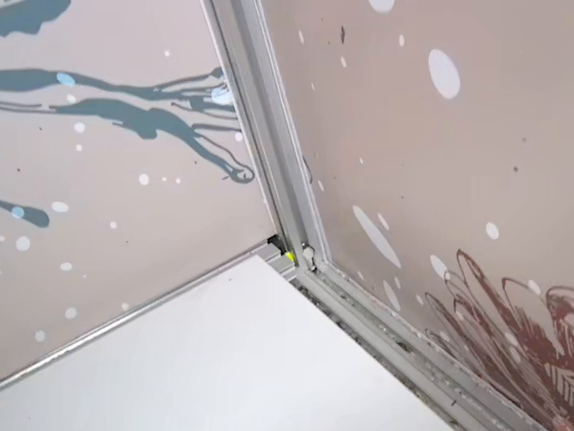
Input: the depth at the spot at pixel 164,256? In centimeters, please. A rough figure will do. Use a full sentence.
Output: From where the picture was taken, the spot at pixel 164,256 is about 57 cm away.
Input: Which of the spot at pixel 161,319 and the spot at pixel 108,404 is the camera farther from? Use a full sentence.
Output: Between the spot at pixel 161,319 and the spot at pixel 108,404, the object deeper in the scene is the spot at pixel 161,319.
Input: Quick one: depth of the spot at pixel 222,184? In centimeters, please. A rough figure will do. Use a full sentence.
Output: The spot at pixel 222,184 sits 57 cm from the camera.
